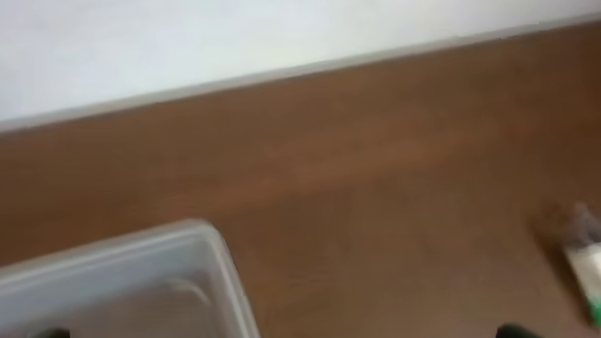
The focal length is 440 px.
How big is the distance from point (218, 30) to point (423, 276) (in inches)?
12.73

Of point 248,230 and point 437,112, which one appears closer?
point 248,230

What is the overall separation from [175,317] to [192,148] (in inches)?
6.88

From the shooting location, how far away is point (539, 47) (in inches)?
24.57

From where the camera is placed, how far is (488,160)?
523 millimetres

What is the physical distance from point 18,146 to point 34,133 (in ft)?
0.064

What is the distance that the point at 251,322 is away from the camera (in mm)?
302

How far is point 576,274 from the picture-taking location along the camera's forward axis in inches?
18.61

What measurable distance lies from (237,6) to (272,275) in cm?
26.0

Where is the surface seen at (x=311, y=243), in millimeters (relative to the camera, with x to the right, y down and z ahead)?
(11, 75, 441)

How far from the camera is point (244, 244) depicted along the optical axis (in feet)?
1.405

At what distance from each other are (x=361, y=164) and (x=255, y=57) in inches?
6.65

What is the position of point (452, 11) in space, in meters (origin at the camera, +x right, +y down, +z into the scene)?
(0.181, -0.188, 0.538)

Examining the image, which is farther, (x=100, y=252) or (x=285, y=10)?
(x=285, y=10)

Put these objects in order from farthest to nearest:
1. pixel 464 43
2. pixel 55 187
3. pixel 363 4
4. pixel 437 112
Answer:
1. pixel 464 43
2. pixel 437 112
3. pixel 363 4
4. pixel 55 187

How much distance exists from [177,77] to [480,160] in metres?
0.360

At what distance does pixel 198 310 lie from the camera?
0.391m

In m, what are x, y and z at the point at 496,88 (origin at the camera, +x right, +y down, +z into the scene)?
(0.252, -0.103, 0.576)

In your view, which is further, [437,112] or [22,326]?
[437,112]

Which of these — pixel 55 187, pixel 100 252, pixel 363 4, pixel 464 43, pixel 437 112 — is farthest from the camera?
pixel 464 43

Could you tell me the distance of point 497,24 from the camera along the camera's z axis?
597mm

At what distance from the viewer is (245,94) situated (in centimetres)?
50.7

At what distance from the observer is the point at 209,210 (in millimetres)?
438
